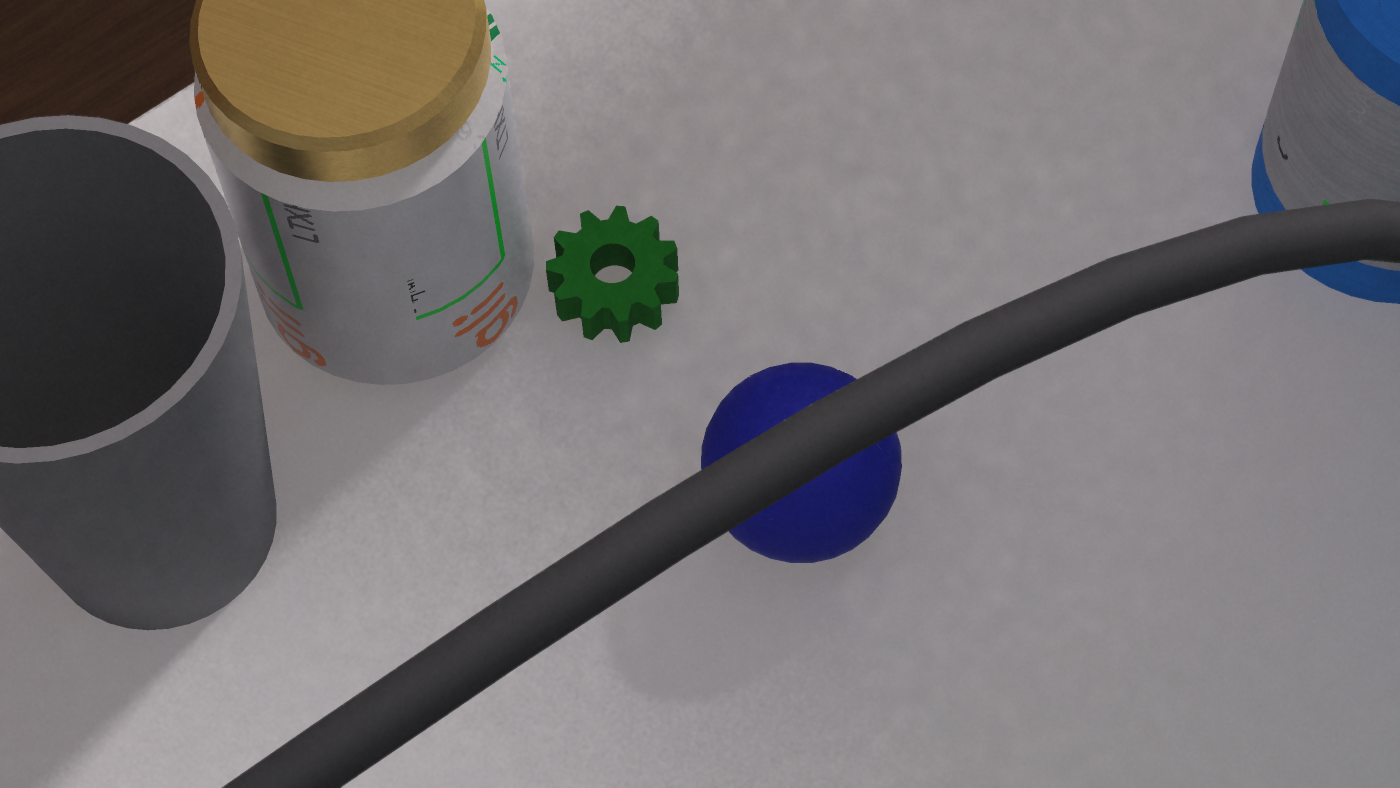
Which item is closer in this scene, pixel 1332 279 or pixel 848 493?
pixel 848 493

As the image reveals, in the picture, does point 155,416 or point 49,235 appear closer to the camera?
point 155,416

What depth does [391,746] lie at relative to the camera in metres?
0.317

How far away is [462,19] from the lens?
514 mm

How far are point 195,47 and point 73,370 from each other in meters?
0.085

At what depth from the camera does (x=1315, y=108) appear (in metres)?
0.557

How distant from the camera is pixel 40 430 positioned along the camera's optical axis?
562 mm

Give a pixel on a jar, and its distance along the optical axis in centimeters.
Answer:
[369,176], 51.3 centimeters

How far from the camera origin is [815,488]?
538 millimetres

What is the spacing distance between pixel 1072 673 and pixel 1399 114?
13.5 centimetres

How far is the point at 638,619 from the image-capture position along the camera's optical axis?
0.566 meters

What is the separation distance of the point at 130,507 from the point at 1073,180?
0.239 metres

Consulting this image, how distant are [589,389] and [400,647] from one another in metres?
0.073

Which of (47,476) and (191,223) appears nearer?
(47,476)

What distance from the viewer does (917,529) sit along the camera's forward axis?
575 millimetres

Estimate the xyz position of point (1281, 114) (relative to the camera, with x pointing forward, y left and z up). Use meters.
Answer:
(0.579, -0.128, 0.062)

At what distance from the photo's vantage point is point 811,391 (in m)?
0.543

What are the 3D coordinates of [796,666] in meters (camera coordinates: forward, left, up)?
(0.561, -0.021, -0.058)
